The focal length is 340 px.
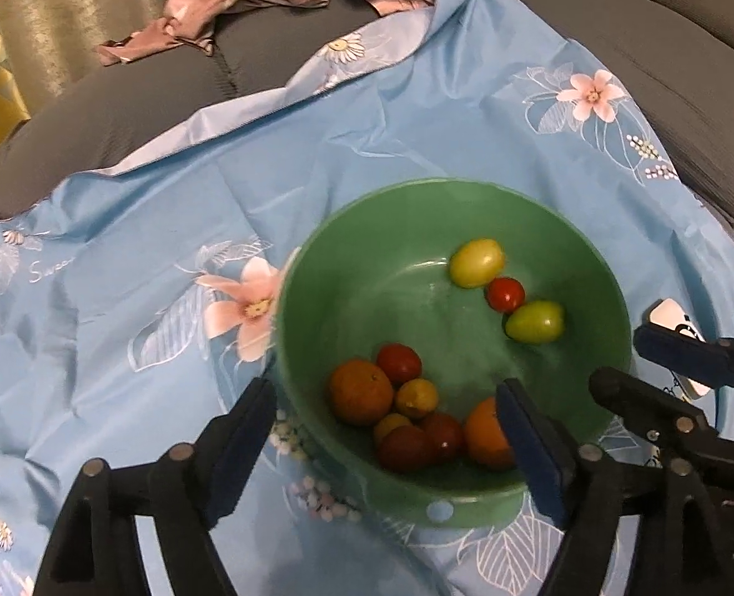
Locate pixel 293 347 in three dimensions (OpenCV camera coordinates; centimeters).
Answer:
(-4.1, 2.8, 18.7)

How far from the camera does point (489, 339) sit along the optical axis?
236 mm

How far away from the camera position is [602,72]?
1.140 feet

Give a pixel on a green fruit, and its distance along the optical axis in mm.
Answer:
[535,321], 213 mm

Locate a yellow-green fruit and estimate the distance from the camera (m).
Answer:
(477, 263), 0.239 m

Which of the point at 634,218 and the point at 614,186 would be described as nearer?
the point at 634,218

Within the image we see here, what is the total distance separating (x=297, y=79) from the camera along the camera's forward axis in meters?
0.395

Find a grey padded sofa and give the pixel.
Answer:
(695, 43)

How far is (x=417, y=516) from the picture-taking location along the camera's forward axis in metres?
0.125

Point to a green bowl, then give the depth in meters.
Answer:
(584,287), 0.195 meters

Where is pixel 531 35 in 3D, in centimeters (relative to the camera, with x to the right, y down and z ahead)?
(27.7, -46.0, 40.8)

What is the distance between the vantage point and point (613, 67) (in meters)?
0.360

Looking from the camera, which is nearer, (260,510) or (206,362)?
(260,510)

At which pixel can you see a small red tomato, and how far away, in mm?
(506, 293), 234 mm

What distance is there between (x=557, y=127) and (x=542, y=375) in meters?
0.404

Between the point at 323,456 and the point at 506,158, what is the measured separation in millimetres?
384

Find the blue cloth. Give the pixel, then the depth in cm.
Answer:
(390, 115), 40.6 cm

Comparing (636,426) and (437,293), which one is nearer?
(636,426)

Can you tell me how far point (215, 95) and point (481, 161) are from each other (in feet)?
1.277

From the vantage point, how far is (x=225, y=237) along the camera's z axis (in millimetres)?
316

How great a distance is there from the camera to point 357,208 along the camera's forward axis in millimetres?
218

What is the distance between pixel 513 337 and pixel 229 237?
27.1 centimetres

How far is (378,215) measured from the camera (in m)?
0.226
